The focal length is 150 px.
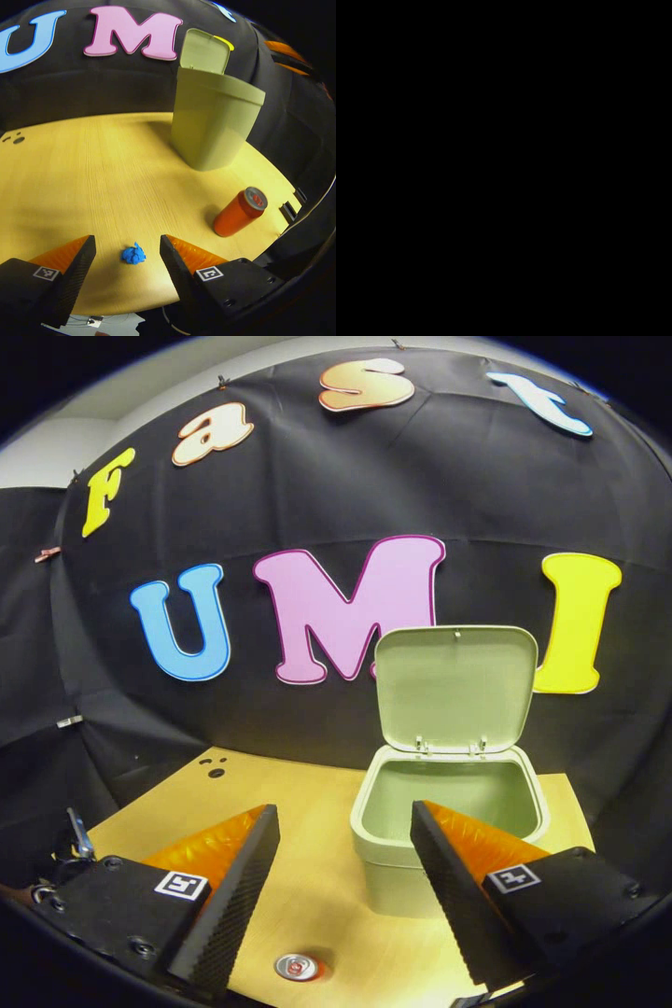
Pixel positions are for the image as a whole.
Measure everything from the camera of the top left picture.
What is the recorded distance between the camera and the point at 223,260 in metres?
0.090

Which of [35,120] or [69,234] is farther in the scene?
[35,120]

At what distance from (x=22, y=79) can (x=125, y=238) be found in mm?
611

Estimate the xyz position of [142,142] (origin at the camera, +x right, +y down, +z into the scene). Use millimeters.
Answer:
(-76, -89, 448)

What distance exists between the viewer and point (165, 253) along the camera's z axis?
125 millimetres

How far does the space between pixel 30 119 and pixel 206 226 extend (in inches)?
27.91

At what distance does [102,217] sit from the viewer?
23.2cm

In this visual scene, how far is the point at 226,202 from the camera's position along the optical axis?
334 mm

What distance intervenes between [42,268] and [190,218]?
264 mm

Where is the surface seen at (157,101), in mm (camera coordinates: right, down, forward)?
(-30, -326, 593)

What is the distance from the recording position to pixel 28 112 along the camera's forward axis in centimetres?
34.2

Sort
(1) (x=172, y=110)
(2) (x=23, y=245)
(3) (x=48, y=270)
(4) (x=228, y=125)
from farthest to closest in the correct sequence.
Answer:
1. (1) (x=172, y=110)
2. (4) (x=228, y=125)
3. (2) (x=23, y=245)
4. (3) (x=48, y=270)

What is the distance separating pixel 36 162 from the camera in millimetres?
279

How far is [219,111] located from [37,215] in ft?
1.419

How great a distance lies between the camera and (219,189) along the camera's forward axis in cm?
36.2

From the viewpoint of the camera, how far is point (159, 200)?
296mm

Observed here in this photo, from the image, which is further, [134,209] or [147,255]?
[134,209]
